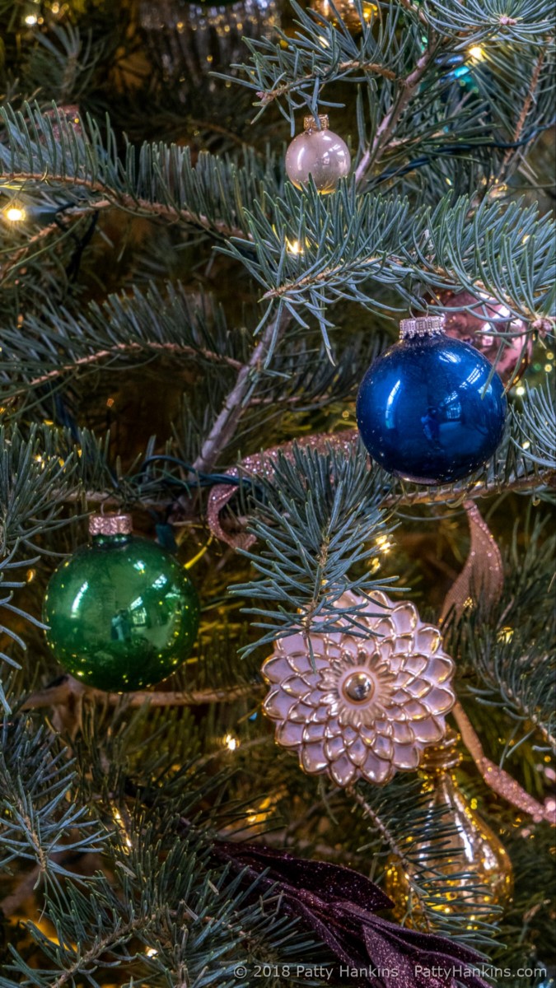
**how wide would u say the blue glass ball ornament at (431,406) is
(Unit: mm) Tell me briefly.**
Maybe 70 millimeters.

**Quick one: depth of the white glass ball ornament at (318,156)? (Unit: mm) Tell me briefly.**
Around 601 millimeters.

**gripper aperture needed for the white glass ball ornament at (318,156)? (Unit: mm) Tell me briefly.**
Around 34 millimeters across.

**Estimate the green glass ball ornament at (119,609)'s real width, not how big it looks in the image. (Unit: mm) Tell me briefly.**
Around 75 millimeters across.

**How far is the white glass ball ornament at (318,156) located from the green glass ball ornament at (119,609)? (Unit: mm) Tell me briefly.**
Around 235 millimeters.

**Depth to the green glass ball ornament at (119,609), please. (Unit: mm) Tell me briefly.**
645 millimeters from the camera.

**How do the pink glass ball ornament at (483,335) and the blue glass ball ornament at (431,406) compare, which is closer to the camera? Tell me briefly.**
Closer: the blue glass ball ornament

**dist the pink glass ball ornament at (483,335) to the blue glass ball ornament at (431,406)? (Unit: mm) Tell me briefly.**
Looks like 137 millimeters.

